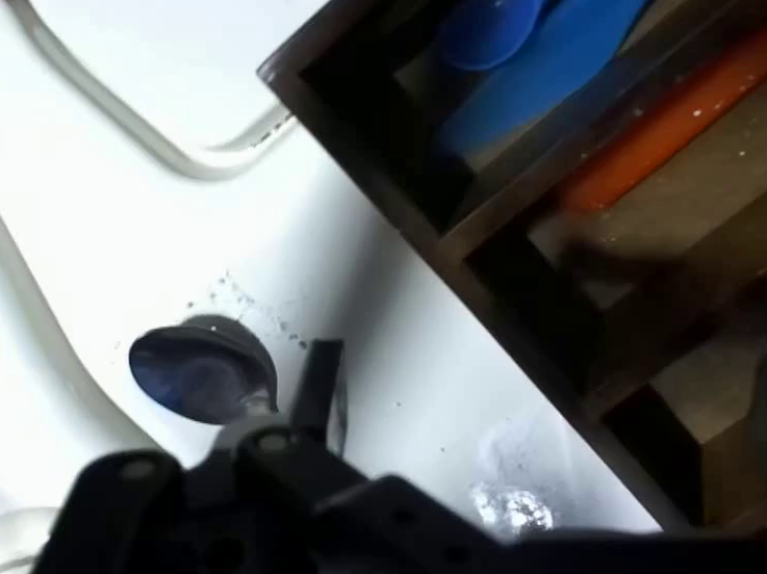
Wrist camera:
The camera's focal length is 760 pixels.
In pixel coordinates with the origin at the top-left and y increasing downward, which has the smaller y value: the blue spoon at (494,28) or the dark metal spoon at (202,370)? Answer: the blue spoon
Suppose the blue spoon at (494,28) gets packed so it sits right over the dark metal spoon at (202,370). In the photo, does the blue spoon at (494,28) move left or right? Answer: left
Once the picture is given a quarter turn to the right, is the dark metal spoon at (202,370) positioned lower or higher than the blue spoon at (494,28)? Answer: higher
